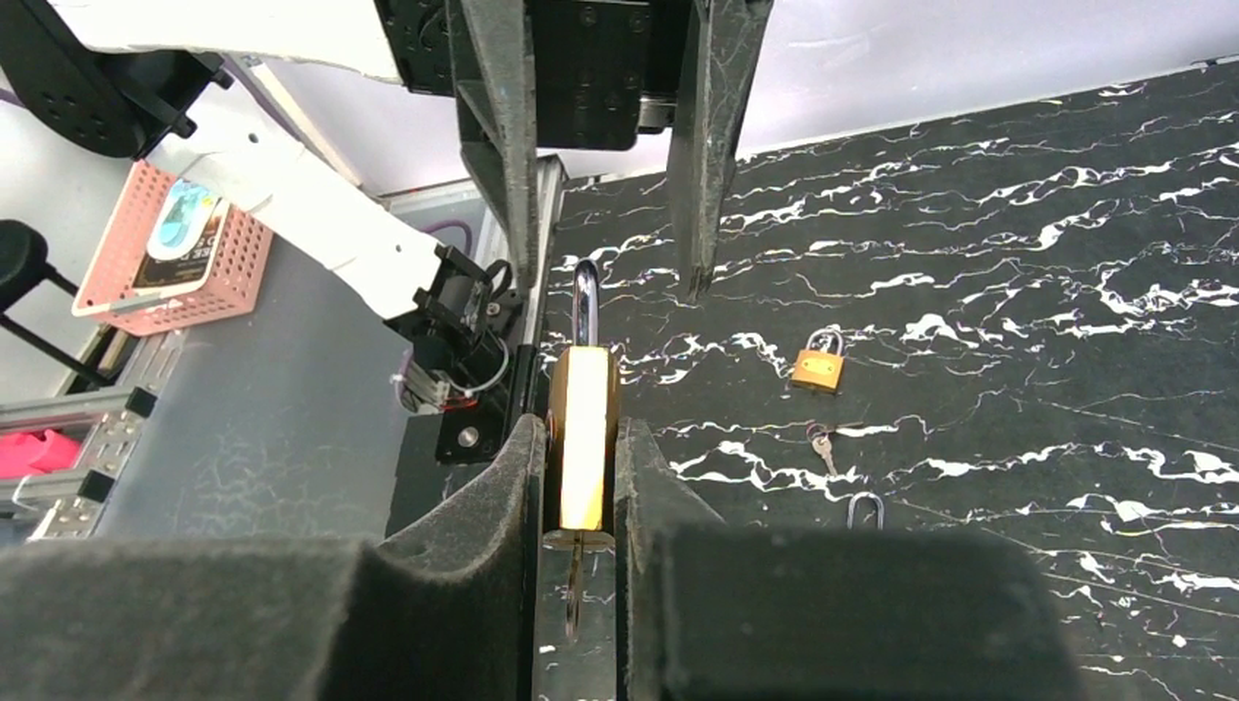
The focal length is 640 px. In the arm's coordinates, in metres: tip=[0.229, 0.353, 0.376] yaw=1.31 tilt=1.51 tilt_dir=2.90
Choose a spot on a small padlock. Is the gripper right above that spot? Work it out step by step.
Small padlock: pixel (818, 364)
Spot straight below the gripper: (587, 431)
Error right in the picture ≈ 0.088 m
Error up in the picture ≈ 0.233 m
Picture right, in the arm's axes = (cos(yaw), sin(yaw)) = (cos(1.31), sin(1.31)) = (0.258, 0.966)
Picture up, in the arm's axes = (-sin(yaw), cos(yaw)) = (-0.966, 0.258)
Move = error right * picture right + error up * picture up = 0.088 * (0.258, 0.966) + 0.233 * (-0.966, 0.258) = (-0.202, 0.145) m
Target = tip + move = (0.229, 0.353) + (-0.202, 0.145) = (0.027, 0.498) m
Length of the move = sqrt((-0.202)^2 + 0.145^2) = 0.249 m
Lined up (within 0.02 m)? 0.249 >= 0.02, so no
